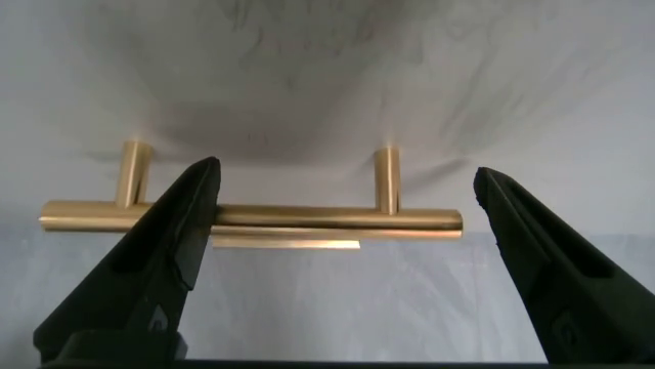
Check whether the distance from the camera to the surface at 27,285 is below 100 centimetres.
[1] Yes
[2] No
1
What's the range from the camera to the surface at 438,339?
[1] 29.4 centimetres
[2] 48.6 centimetres
2
Please verify whether the lens is less than 40 centimetres from the surface at 399,251.
[1] No
[2] Yes
1
